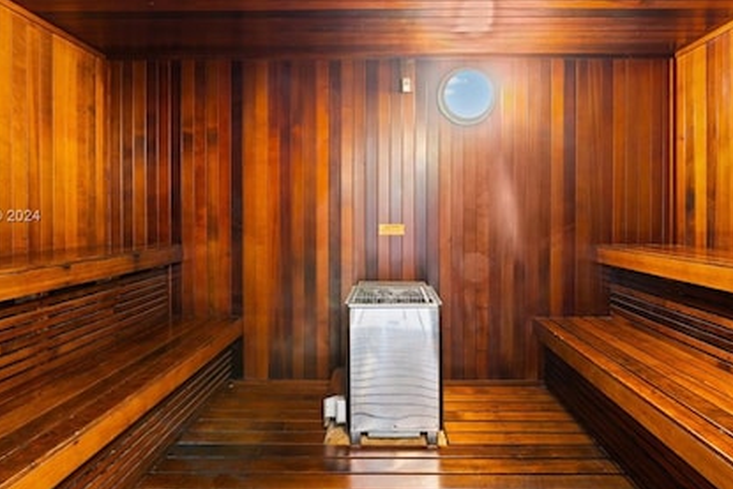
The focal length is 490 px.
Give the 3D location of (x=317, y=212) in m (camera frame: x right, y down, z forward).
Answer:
(-0.36, -0.24, 3.61)

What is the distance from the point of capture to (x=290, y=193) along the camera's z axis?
3.61 meters

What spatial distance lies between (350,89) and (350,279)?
139cm

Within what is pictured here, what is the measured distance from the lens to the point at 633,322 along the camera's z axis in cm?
325

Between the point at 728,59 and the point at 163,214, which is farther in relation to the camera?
the point at 163,214

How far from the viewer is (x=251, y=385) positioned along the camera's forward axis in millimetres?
3686

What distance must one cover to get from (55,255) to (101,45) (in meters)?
1.52

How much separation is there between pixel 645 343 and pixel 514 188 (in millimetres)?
1341

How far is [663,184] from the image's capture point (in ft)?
11.6

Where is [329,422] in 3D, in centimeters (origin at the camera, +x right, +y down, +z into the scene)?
(-22, 105, 301)

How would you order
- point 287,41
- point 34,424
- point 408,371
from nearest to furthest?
point 34,424 → point 408,371 → point 287,41

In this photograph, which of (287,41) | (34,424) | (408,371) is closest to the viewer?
(34,424)

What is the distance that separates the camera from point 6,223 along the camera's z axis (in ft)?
8.79

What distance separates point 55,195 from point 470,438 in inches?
113

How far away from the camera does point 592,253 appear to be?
3.57 m

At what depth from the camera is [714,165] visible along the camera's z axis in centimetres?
309

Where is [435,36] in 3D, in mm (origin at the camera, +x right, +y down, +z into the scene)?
(444, -1336, 3061)

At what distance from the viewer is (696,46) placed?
3.17 m

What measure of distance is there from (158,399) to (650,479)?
2.29m

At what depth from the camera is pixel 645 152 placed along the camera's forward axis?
3515 millimetres

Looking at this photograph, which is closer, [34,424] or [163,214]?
[34,424]

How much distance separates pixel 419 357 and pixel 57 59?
2.83m

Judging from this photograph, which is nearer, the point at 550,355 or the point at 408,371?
the point at 408,371
